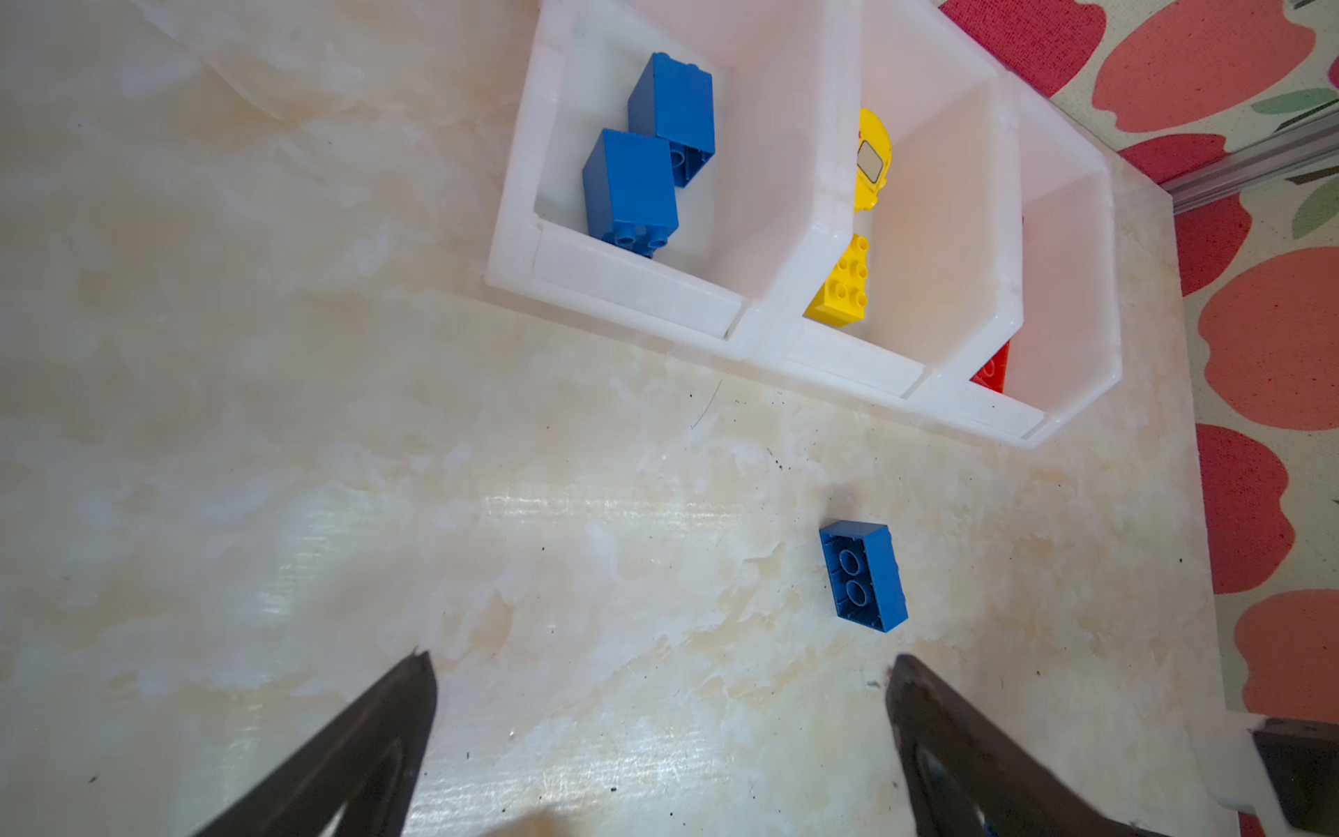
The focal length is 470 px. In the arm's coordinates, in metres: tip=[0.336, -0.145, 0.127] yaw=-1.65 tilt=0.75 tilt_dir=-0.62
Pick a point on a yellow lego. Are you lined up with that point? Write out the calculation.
Yellow lego: pixel (876, 146)
Going straight down, the gripper lands at: (536, 580)
Offset right in the picture ≈ 0.182 m
Offset up in the picture ≈ 0.220 m
Picture right, in the arm's axes = (cos(yaw), sin(yaw)) = (cos(-1.65), sin(-1.65)) = (-0.079, -0.997)
Picture up, in the arm's axes = (-sin(yaw), cos(yaw)) = (0.997, -0.079)
Move = offset right × picture right + offset up × picture up = 0.182 × (-0.079, -0.997) + 0.220 × (0.997, -0.079) = (0.205, -0.199) m
Goal = tip + move = (0.336, -0.145) + (0.205, -0.199) = (0.541, -0.344) m
Length of the move = √(0.205² + (-0.199)²) = 0.286 m
Lined up (within 0.02 m)? 0.286 ≥ 0.02, so no
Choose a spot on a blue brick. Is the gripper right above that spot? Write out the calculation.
Blue brick: pixel (625, 176)
Going straight down, the gripper lands at: (536, 580)
Offset right in the picture ≈ 0.025 m
Offset up in the picture ≈ 0.158 m
Picture right, in the arm's axes = (cos(yaw), sin(yaw)) = (cos(-1.65), sin(-1.65)) = (-0.079, -0.997)
Picture up, in the arm's axes = (-sin(yaw), cos(yaw)) = (0.997, -0.079)
Move = offset right × picture right + offset up × picture up = 0.025 × (-0.079, -0.997) + 0.158 × (0.997, -0.079) = (0.156, -0.037) m
Goal = tip + move = (0.336, -0.145) + (0.156, -0.037) = (0.492, -0.182) m
Length of the move = √(0.156² + (-0.037)²) = 0.160 m
Lined up (within 0.02 m)? 0.160 ≥ 0.02, so no
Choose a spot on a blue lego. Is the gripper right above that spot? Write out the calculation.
Blue lego: pixel (671, 111)
Going straight down, the gripper lands at: (536, 580)
Offset right in the picture ≈ 0.047 m
Offset up in the picture ≈ 0.194 m
Picture right, in the arm's axes = (cos(yaw), sin(yaw)) = (cos(-1.65), sin(-1.65)) = (-0.079, -0.997)
Picture up, in the arm's axes = (-sin(yaw), cos(yaw)) = (0.997, -0.079)
Move = offset right × picture right + offset up × picture up = 0.047 × (-0.079, -0.997) + 0.194 × (0.997, -0.079) = (0.190, -0.062) m
Goal = tip + move = (0.336, -0.145) + (0.190, -0.062) = (0.526, -0.207) m
Length of the move = √(0.190² + (-0.062)²) = 0.200 m
Lined up (within 0.02 m)? 0.200 ≥ 0.02, so no
